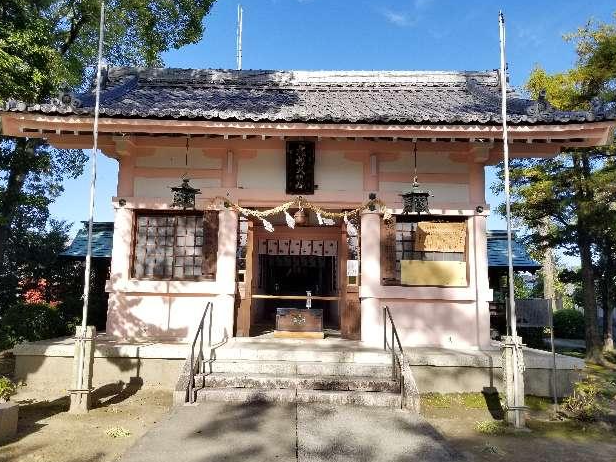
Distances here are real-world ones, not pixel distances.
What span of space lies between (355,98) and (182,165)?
4840 millimetres

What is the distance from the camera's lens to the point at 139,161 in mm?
9305

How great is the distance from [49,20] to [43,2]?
85 centimetres

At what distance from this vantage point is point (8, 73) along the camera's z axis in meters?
10.6

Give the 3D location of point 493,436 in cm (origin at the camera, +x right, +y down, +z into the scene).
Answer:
(248, 275, 592)

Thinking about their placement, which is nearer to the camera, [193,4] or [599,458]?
[599,458]

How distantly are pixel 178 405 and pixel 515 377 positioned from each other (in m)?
4.73

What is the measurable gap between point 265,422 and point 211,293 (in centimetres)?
383

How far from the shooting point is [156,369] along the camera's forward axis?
7.83 meters

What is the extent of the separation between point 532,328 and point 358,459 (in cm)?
1474

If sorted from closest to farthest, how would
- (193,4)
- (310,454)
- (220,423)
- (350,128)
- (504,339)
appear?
(310,454), (220,423), (504,339), (350,128), (193,4)

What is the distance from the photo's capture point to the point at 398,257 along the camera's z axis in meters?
9.18

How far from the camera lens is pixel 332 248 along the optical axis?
45.4 ft

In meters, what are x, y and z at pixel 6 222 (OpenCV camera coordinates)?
(-8.04, -0.23, 11.73)

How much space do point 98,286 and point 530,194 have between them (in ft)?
50.5

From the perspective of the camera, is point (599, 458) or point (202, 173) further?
point (202, 173)

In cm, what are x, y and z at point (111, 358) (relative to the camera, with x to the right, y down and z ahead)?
(-349, 226, 782)

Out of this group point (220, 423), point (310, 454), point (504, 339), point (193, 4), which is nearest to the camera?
point (310, 454)

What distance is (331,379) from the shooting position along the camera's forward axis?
6763 millimetres

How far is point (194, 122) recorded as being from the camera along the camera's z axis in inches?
318

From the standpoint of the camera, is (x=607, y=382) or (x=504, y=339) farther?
(x=607, y=382)

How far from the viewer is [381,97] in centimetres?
1141

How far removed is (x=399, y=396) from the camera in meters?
6.38
